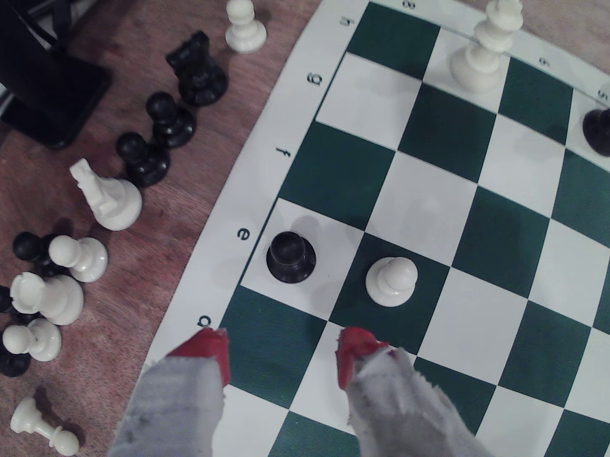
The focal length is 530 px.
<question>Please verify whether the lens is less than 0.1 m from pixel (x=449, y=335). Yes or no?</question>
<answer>no</answer>
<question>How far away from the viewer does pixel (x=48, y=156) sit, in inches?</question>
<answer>That's 8.6 in.</answer>
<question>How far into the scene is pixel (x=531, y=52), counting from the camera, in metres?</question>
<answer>Pixel (x=531, y=52) sits about 0.226 m away.</answer>
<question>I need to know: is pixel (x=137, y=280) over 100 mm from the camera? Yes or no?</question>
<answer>yes</answer>
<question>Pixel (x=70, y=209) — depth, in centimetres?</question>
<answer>Its depth is about 21.1 cm.</answer>
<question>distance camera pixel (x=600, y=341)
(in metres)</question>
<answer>About 0.191 m.</answer>
